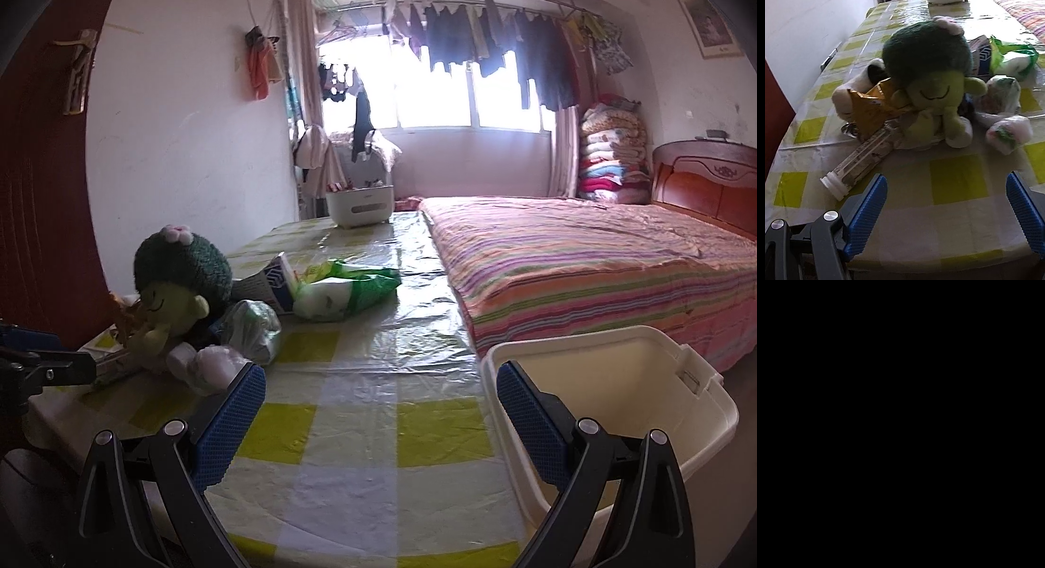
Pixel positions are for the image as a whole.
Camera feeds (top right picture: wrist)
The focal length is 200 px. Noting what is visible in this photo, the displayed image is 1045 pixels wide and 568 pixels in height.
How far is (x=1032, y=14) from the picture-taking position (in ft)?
1.660

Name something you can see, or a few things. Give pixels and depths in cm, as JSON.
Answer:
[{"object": "checked tablecloth", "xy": [957, 181], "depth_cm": 20.4}]

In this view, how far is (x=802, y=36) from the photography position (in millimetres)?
613

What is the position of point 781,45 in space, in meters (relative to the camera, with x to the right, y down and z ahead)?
(-0.418, -0.282, 0.512)

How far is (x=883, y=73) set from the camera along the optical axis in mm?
271

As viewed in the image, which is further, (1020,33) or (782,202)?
(1020,33)

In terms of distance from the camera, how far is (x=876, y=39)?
1.712ft

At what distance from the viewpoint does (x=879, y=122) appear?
0.221 metres

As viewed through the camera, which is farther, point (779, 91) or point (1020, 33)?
point (1020, 33)

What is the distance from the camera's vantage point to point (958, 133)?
174 mm

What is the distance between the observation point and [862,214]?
90 mm

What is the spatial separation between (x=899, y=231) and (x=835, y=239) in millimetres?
121

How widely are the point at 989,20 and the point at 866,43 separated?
1.243ft

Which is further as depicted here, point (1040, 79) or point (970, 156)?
point (1040, 79)

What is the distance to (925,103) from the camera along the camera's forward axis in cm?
19.1

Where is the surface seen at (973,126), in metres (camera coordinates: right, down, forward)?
(0.087, -0.016, 0.245)

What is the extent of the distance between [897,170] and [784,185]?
0.575 feet

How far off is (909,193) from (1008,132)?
119 millimetres
